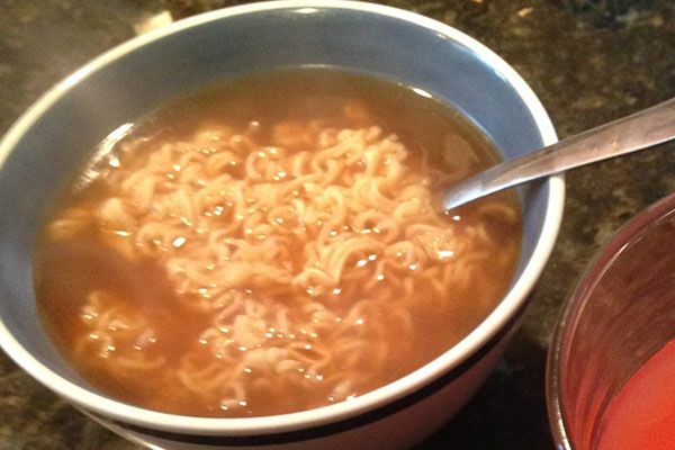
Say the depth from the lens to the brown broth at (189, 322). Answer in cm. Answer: 29.7 cm
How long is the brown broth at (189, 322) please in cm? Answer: 13.0 cm
